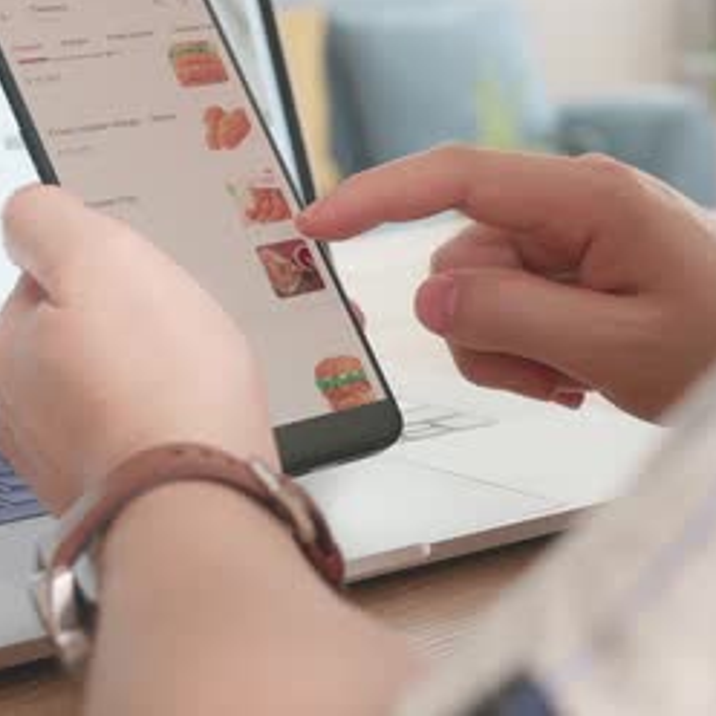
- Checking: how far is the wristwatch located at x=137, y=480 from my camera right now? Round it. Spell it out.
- sixty-four centimetres
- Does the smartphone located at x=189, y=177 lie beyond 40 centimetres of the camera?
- yes
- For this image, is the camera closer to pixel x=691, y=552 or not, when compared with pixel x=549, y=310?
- yes
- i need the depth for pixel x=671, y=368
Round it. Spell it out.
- eighty-four centimetres
